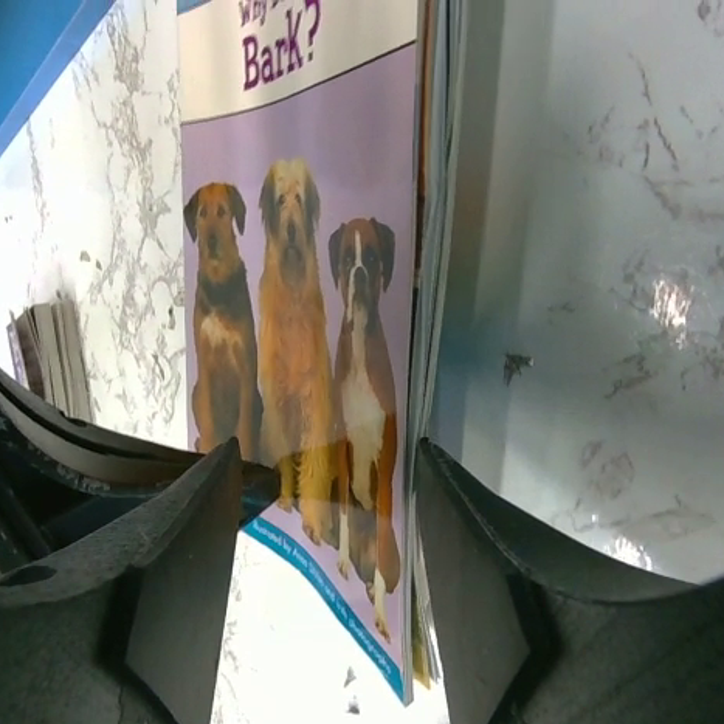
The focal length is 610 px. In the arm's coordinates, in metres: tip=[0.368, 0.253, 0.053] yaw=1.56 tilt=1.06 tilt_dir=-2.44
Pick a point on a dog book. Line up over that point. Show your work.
Dog book: pixel (298, 93)
Spot straight below the gripper: (388, 442)
Error right in the picture ≈ -0.031 m
Error up in the picture ≈ 0.095 m
Picture right, in the arm's axes = (cos(yaw), sin(yaw)) = (cos(1.56), sin(1.56)) = (0.011, 1.000)
Picture up, in the arm's axes = (-sin(yaw), cos(yaw)) = (-1.000, 0.011)
Move = error right * picture right + error up * picture up = -0.031 * (0.011, 1.000) + 0.095 * (-1.000, 0.011) = (-0.095, -0.030) m
New position = tip + move = (0.368, 0.253) + (-0.095, -0.030) = (0.273, 0.223) m
Distance to move = sqrt((-0.095)^2 + (-0.030)^2) = 0.100 m
Lined up already (within 0.02 m)? 0.100 >= 0.02, so no
